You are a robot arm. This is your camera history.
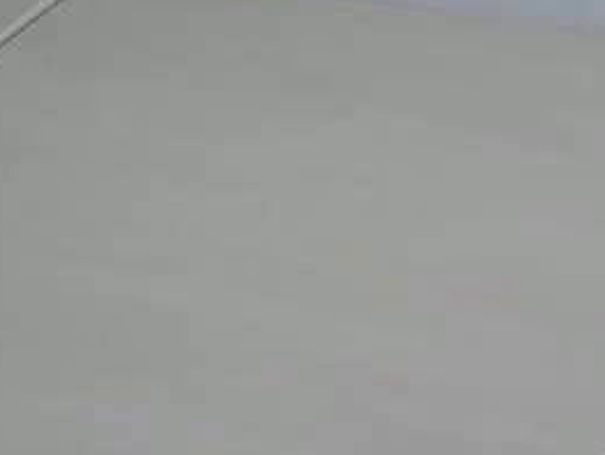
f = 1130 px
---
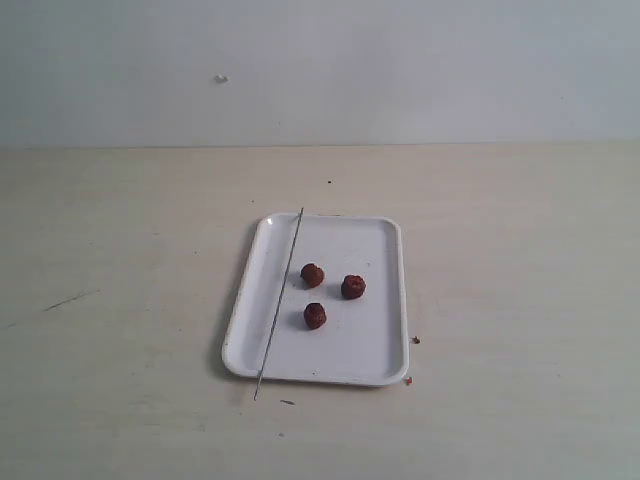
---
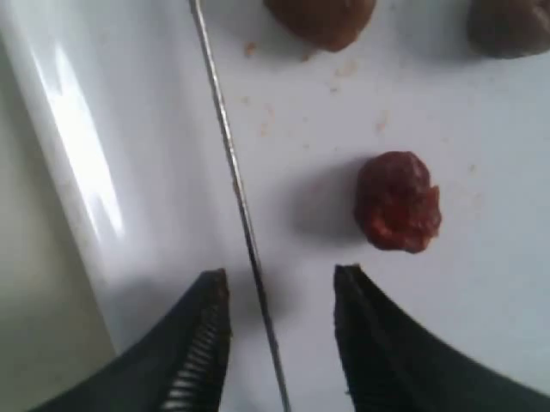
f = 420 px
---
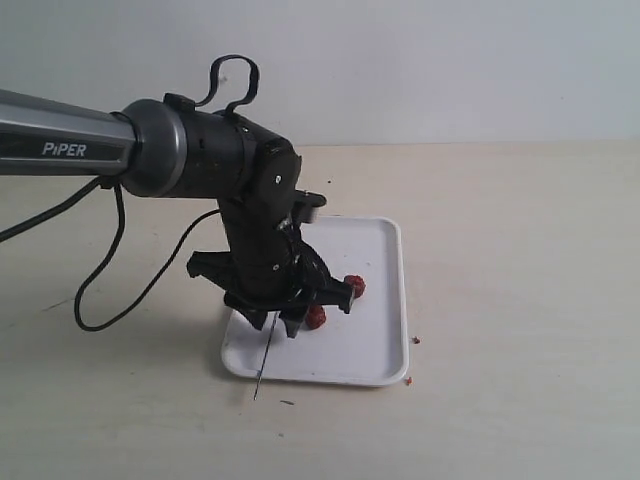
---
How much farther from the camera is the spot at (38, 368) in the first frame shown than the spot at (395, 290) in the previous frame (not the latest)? 268 millimeters.
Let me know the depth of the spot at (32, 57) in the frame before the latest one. 117 millimeters.
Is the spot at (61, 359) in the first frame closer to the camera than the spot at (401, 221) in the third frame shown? No.
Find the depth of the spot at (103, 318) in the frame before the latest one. 140 millimeters.
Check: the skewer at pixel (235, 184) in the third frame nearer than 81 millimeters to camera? No.
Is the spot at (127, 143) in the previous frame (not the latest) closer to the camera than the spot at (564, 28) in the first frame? Yes.
